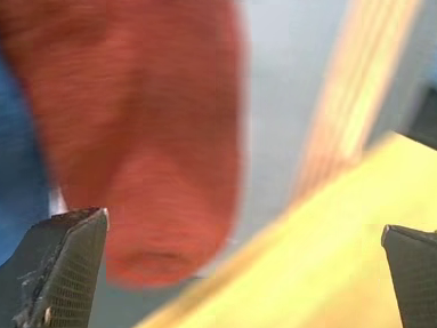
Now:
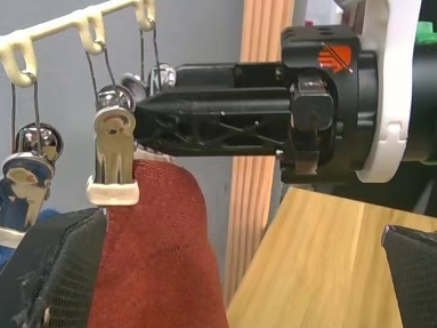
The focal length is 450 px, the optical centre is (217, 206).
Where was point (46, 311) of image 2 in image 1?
on the gripper
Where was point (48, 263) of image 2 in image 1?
on the gripper
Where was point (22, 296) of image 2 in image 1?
on the gripper
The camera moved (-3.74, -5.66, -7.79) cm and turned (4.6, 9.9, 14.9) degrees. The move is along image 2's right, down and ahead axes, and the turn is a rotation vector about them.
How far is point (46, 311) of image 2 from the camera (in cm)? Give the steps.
Match in image 1: it moves with the camera, so can't triangulate
Estimated depth ≈ 6.8 cm
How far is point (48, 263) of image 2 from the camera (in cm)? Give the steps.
Match in image 1: it moves with the camera, so can't triangulate
Estimated depth ≈ 7.3 cm
